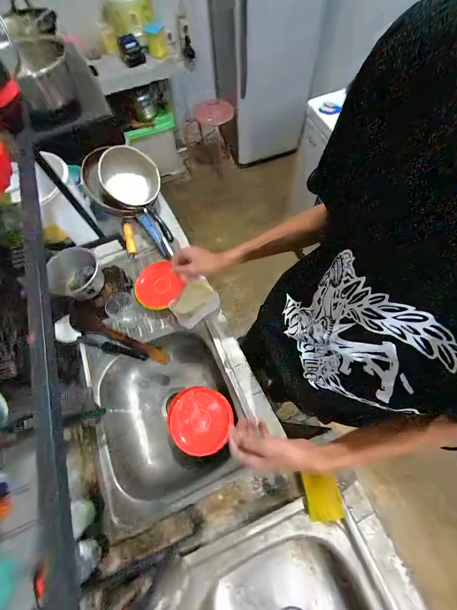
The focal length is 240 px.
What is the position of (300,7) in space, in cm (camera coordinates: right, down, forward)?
(10.6, -44.2, 35.8)

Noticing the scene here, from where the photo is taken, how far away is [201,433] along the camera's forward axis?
2.031ft

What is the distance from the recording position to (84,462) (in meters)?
0.60

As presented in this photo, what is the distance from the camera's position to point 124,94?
1.35m

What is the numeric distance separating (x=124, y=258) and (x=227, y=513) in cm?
78.8

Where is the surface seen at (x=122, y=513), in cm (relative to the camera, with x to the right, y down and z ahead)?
(-23.9, 47.1, 54.6)

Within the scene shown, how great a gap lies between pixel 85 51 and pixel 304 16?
1.57 m

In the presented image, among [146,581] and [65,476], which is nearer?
[146,581]

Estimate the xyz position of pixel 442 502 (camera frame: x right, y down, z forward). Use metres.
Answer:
(1.080, 0.997, 1.220)

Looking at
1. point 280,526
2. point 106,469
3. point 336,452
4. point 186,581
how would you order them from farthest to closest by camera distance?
point 106,469 > point 280,526 > point 186,581 > point 336,452

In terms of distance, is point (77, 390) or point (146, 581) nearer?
point (146, 581)

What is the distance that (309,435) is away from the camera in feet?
2.02

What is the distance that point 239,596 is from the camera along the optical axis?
593 millimetres

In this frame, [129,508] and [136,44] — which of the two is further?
[136,44]

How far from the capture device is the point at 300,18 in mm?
381

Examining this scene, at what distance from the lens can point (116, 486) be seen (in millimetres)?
586

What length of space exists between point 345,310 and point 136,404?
2.249 feet

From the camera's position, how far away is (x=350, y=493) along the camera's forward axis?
56.6cm

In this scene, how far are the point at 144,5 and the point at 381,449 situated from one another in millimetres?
2006

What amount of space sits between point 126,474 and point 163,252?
25.45 inches

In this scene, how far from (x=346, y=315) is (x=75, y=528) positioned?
2.254 ft

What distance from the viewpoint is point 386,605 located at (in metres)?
0.49

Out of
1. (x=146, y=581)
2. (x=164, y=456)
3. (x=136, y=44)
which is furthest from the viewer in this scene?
(x=136, y=44)
